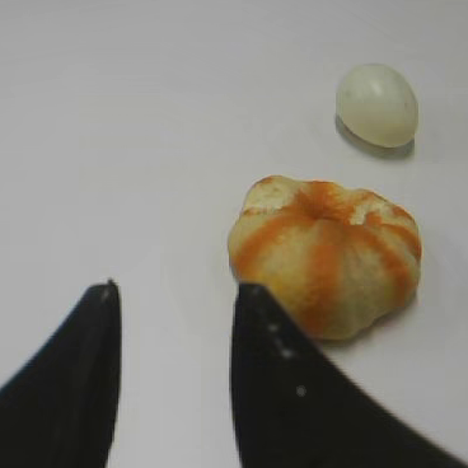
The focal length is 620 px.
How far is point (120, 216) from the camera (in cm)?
38.0
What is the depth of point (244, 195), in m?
0.381
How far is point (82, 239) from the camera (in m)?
0.372
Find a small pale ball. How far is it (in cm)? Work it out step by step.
Location: (377, 103)
Endpoints: (377, 64), (377, 149)
Apparent size = 149 - 64 = 85 px
Physical size ≈ 5.1 cm
Depth = focal length × physical size / apparent size = 620 × 5.1 / 85 = 37.2 cm
